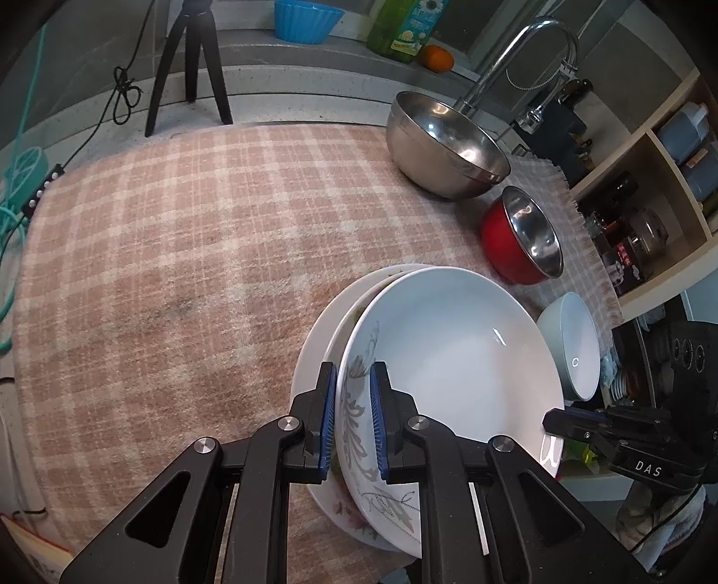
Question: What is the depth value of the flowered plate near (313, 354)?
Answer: Its depth is about 5.5 inches.

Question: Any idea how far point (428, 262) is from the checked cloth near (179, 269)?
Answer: Around 7.8 inches, point to point.

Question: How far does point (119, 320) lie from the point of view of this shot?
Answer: Roughly 5.1 inches.

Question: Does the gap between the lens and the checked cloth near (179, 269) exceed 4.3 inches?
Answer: yes

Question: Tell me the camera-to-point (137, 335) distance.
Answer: I'd estimate 5.2 inches.

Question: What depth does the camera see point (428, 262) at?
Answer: Around 9.3 inches.

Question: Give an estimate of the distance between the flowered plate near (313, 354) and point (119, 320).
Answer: The distance is about 5.2 inches.

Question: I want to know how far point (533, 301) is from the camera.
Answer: Roughly 11.0 inches.

